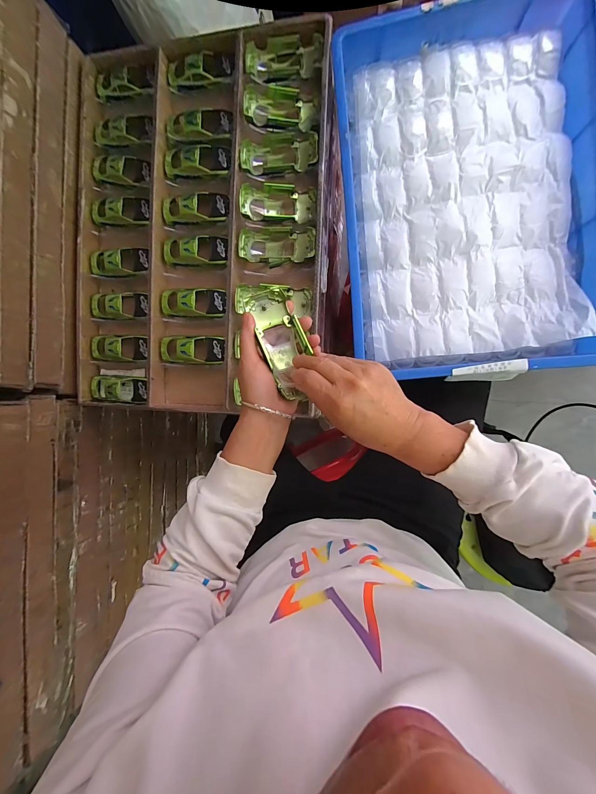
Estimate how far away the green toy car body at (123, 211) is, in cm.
55.2
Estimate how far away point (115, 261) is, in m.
0.545
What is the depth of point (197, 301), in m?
0.525
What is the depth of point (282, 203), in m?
0.487
